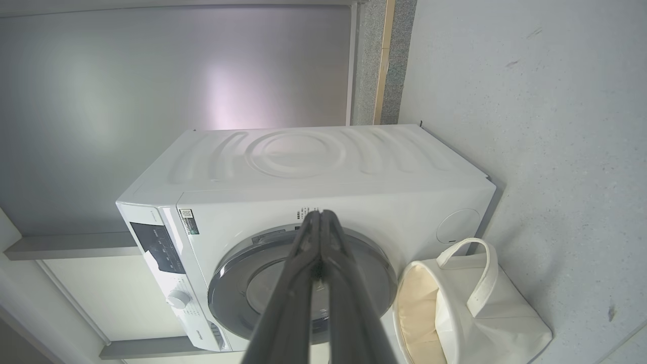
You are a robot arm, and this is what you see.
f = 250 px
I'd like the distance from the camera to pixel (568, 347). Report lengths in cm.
about 41.7 centimeters
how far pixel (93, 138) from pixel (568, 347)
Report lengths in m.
about 1.859 meters
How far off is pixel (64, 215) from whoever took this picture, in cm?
about 141.3 centimeters
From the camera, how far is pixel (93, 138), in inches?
about 48.4 inches
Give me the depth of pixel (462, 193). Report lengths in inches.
about 21.5 inches
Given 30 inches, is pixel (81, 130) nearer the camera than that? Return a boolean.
false
